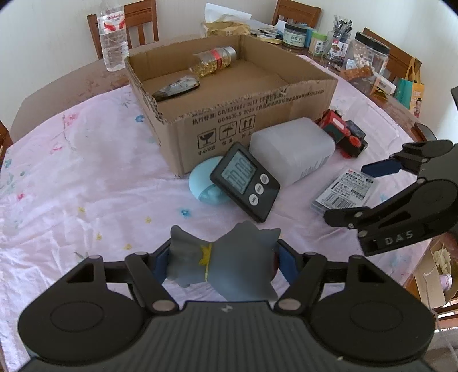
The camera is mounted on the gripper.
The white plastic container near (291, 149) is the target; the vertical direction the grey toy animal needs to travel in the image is up.
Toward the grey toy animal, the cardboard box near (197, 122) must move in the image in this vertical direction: down.
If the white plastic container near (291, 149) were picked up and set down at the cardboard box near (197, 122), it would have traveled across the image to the left.
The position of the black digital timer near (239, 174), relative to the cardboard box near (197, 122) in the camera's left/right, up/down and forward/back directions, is 0.04 m right, 0.04 m down and 0.02 m forward.
